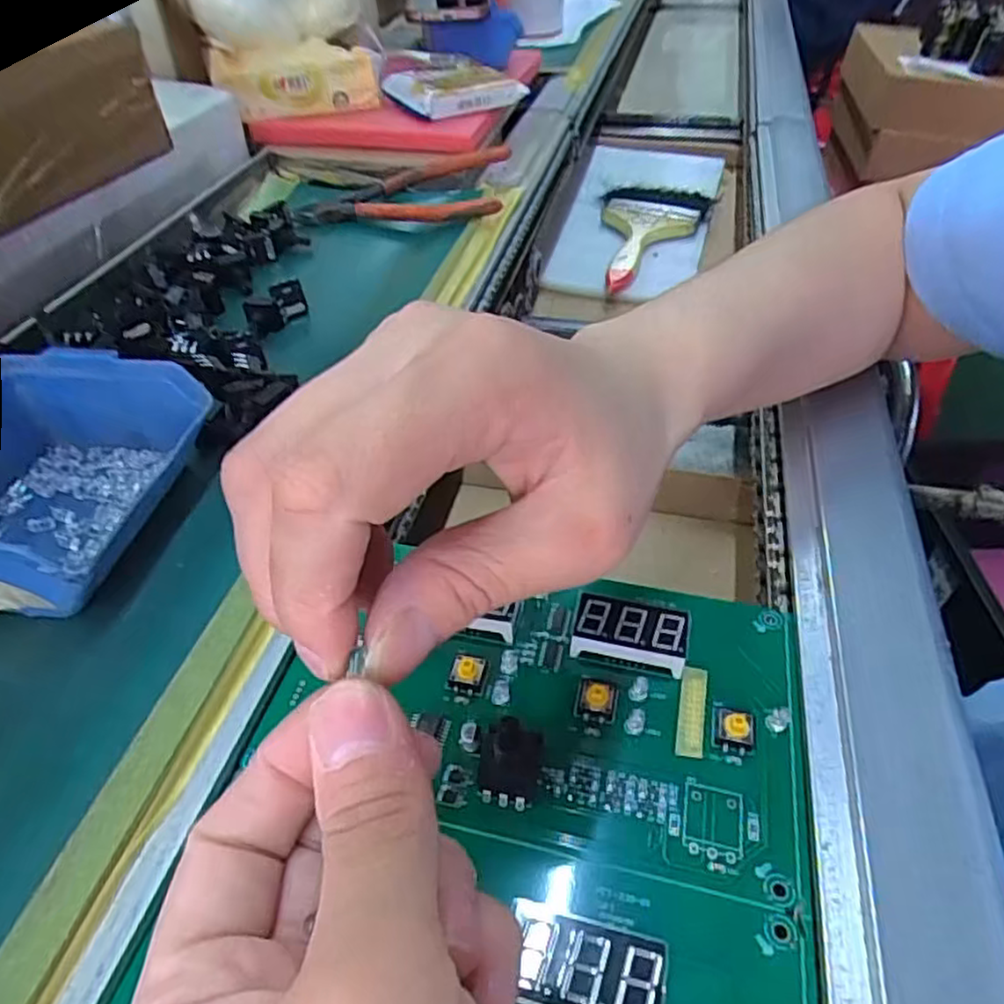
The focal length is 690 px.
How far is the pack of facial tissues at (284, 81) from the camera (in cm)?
57.4
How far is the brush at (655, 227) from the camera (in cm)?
66.1
